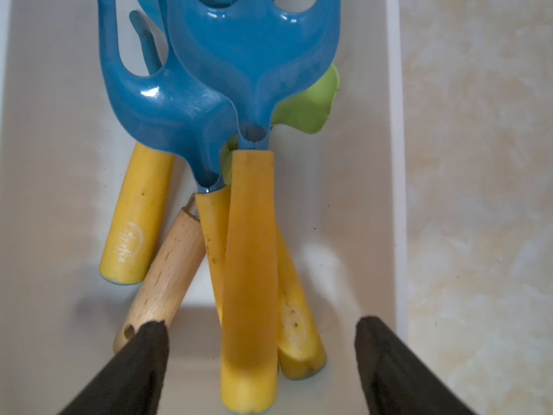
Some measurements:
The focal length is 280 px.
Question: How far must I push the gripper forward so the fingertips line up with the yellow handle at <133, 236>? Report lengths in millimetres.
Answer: Ignoring sideways offset, the yellow handle at <133, 236> is ahead of the fingertips along the gripper's pointing direction by 51 mm.

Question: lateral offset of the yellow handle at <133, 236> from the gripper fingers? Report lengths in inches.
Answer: The left/right gap between the gripper fingers and the yellow handle at <133, 236> measures 2.5 in to the left.

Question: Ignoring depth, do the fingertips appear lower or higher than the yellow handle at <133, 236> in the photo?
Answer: The fingertips are lower in the photo.

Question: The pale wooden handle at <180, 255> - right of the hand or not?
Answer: nope

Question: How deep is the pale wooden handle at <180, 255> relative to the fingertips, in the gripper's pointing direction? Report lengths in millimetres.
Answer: Measured along the approach axis, the fingertips are short of the pale wooden handle at <180, 255> by 49 mm.

